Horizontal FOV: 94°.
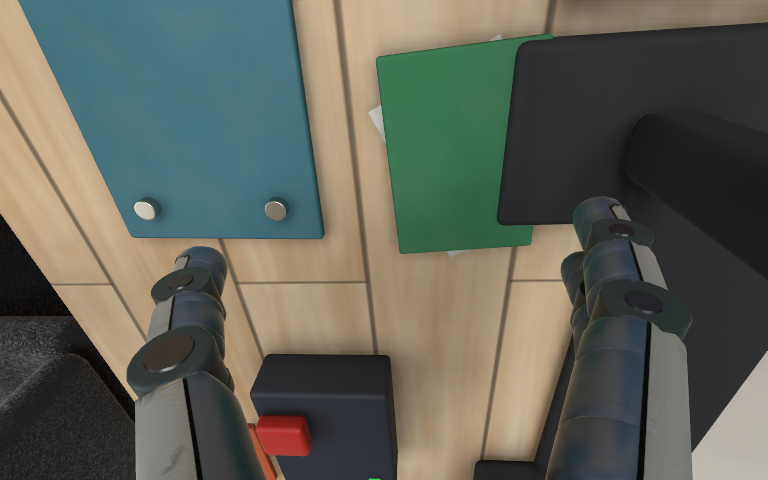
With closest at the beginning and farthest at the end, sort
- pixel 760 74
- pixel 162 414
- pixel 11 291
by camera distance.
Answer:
1. pixel 162 414
2. pixel 760 74
3. pixel 11 291

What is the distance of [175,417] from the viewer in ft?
0.206

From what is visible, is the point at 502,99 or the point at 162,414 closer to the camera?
the point at 162,414

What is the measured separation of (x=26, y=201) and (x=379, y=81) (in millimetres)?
305

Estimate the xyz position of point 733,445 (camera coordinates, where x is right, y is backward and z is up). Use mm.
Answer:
(541, -552, -318)

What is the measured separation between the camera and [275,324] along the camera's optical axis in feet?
1.138

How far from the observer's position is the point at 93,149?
251 millimetres

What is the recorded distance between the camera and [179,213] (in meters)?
0.275

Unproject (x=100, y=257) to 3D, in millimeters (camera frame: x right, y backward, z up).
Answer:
(-252, -317, -16)

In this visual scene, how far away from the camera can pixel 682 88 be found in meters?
0.202

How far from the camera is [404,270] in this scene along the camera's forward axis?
302mm

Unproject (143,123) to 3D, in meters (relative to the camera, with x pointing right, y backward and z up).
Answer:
(-0.161, -0.239, 0.078)

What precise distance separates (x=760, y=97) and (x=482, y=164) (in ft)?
0.508

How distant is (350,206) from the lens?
27.3 centimetres

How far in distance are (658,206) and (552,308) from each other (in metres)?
0.117

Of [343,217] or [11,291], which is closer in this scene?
[343,217]

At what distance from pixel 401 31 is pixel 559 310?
25.6 cm

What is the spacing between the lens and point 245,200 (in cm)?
26.5

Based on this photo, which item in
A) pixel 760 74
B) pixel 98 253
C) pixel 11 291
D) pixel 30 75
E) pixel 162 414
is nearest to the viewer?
pixel 162 414

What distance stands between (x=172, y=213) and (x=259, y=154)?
9.2cm

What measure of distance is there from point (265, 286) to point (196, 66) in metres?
0.181

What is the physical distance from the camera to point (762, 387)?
629mm
